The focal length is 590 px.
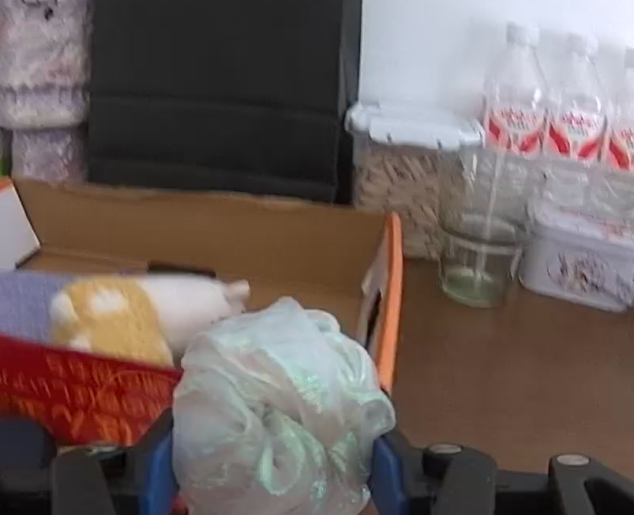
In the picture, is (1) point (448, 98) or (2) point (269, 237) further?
(1) point (448, 98)

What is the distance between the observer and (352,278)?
0.458 metres

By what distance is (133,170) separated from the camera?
567mm

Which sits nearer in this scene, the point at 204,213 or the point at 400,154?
the point at 204,213

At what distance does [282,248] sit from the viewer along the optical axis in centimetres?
45.7

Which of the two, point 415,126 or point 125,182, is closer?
point 415,126

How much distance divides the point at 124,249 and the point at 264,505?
1.308ft

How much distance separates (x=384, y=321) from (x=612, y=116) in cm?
38.8

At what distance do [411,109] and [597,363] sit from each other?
31.5cm

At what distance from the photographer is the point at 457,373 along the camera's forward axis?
14.75 inches

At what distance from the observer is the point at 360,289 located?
46.0 centimetres

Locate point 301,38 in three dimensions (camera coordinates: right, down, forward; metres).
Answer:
(-0.012, -0.190, 0.483)

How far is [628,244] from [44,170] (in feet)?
1.947

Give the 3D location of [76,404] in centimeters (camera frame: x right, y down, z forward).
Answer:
(-11.1, 6.8, 25.1)

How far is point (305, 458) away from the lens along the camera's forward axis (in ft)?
0.381

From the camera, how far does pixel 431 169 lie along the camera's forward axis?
19.98 inches

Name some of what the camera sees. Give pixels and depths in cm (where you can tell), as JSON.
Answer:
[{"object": "black paper bag", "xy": [226, 45], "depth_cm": 50.5}, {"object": "box", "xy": [84, 384], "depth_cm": 24.5}, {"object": "crumpled translucent plastic bag", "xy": [281, 423], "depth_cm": 11.8}, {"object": "glass", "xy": [478, 262]}]

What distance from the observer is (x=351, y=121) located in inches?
19.99
